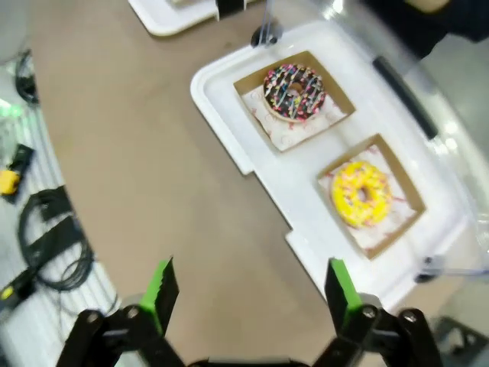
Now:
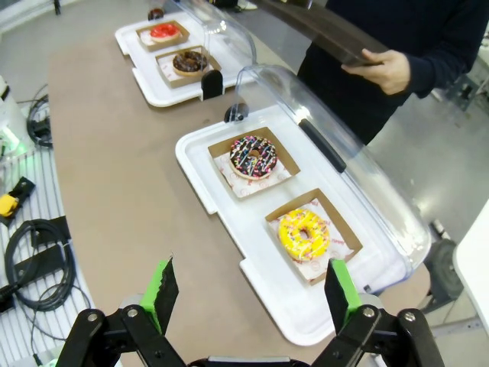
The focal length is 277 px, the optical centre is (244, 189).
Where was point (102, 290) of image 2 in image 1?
[125, 279]
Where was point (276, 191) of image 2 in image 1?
[327, 137]
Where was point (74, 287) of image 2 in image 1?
[94, 260]
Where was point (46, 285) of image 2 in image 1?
[65, 262]
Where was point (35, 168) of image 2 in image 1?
[32, 130]
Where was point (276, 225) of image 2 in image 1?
[328, 183]
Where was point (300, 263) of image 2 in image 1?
[357, 229]
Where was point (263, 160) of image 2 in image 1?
[309, 97]
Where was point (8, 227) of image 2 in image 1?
[14, 204]
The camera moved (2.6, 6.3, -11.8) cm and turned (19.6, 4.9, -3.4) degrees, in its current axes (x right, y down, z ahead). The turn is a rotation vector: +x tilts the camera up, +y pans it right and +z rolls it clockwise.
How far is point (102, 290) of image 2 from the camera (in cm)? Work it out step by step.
Match in image 1: (125, 279)
Lens distortion: too large to triangulate
Depth ≈ 40.4 cm
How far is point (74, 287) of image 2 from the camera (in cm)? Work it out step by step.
Match in image 1: (94, 260)
Lens distortion: too large to triangulate
Depth ≈ 51.8 cm
